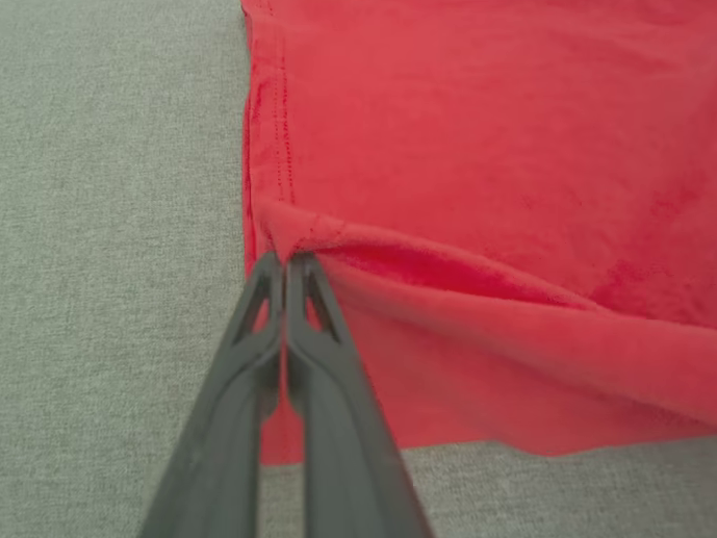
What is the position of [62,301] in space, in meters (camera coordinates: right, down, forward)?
(-0.113, 0.013, 0.183)

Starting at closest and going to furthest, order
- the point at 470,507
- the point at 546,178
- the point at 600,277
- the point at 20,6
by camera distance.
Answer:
the point at 470,507 → the point at 600,277 → the point at 546,178 → the point at 20,6

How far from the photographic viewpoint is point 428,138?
225 millimetres

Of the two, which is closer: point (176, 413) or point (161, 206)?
point (176, 413)

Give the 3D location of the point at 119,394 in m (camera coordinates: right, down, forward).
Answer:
(-0.082, 0.044, 0.171)

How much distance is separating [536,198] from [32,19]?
30.3 centimetres

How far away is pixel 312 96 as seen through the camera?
0.758 feet

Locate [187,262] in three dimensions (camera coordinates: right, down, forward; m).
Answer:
(-0.066, -0.002, 0.192)

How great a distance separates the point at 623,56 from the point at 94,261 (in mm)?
259

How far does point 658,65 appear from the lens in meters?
0.253

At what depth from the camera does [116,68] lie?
0.244 m

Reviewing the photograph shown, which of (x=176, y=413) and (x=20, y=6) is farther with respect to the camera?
(x=20, y=6)

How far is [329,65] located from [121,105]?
0.341 ft

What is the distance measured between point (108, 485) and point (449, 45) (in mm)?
238

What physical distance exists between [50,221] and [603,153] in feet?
0.767

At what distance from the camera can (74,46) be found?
255 mm

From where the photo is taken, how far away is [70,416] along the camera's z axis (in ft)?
0.549

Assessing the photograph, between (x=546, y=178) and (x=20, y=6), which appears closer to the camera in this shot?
(x=546, y=178)

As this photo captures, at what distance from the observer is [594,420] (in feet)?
0.578

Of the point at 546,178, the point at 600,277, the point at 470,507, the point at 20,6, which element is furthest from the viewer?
the point at 20,6

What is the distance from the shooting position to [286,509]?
159mm

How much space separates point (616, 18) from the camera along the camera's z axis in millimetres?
271

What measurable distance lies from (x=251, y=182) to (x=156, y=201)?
0.041m
